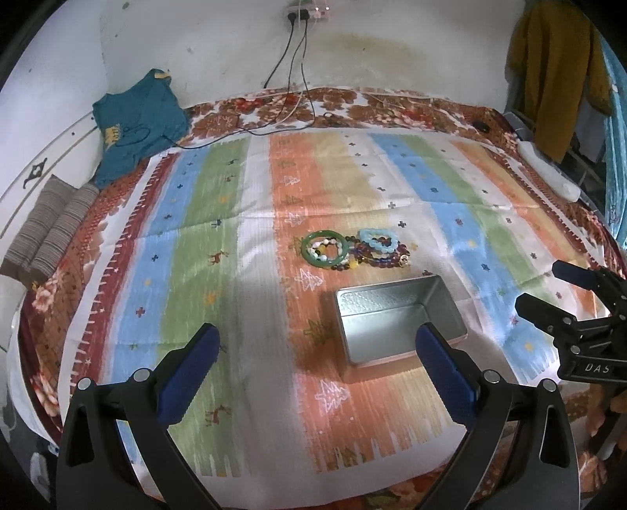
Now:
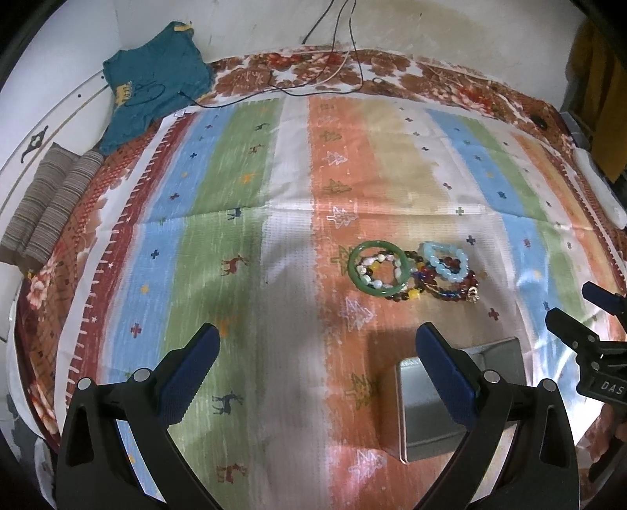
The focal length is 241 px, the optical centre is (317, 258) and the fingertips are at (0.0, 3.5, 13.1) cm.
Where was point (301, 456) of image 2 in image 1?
[274, 387]
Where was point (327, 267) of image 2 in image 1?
[286, 252]
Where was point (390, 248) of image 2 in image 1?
[333, 235]
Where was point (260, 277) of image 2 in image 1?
[237, 263]
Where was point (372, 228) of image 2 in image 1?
[319, 223]
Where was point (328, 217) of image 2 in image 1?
[285, 220]
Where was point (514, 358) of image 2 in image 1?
[448, 302]
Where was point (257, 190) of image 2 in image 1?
[232, 207]
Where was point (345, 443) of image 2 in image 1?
[309, 373]
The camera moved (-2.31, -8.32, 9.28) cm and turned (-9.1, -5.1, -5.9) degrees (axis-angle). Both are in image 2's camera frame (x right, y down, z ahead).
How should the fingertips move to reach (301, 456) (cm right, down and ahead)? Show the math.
Match in image 1: (274, 387)
Lens distortion: too large to triangulate
Estimated depth ≈ 16.9 cm
Right of the camera ≈ -1.5 cm
Down from the camera ≈ 18.5 cm
From the fingertips = (right, down, depth) - fingertips = (-1.5, 18.5, 16.9) - (0.0, 3.5, 13.1) = (-1.5, 15.0, 3.8) cm
Between the fingers? no
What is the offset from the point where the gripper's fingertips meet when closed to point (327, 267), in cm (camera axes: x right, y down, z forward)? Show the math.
Match in image 1: (286, 252)
Lens distortion: small
With the camera's turn undone = (286, 252) rotated by (9.1, 5.1, 5.9) degrees = (310, 211)
Shift in y = 211 - 267 = -56 px
Pixels from centre = 211 - 258 = -47 px
Depth = (focal length * move down - pixels from centre * move ahead) / shift = (241 * (-8.32) - (-47) * 9.28) / (-56) = (-2005.12 - (-436.16)) / (-56) = -1568.96 / (-56) = 28.0 cm
Right of the camera = (x - centre x) * depth / focal length = (327 - 317) * 28.0 / 241 = 1.2 cm
Down from the camera = (y - centre y) * depth / focal length = (267 - 258) * 28.0 / 241 = 1.0 cm
From the fingertips = (right, down, depth) - fingertips = (1.2, 1.0, 28.0) - (0.0, 3.5, 13.1) = (1.2, -2.5, 14.9) cm
Between the fingers? no
